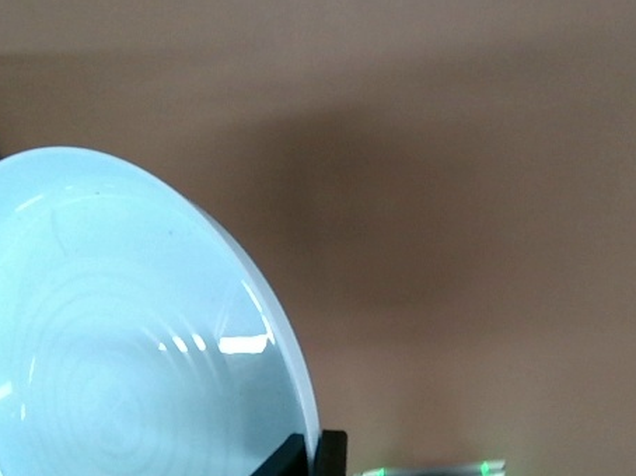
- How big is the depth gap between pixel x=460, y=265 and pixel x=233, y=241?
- About 15.2 inches.
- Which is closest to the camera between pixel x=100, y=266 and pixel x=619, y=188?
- Pixel x=100, y=266.
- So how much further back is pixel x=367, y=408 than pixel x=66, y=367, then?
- About 17.1 inches.
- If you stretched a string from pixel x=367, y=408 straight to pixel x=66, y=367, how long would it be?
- About 19.2 inches.
